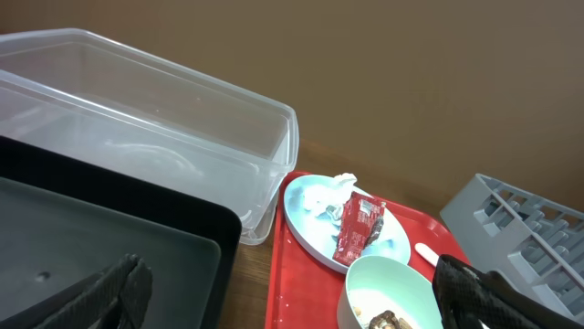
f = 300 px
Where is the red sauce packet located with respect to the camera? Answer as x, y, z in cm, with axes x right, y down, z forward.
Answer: (9.4, 5.9, 39.7)
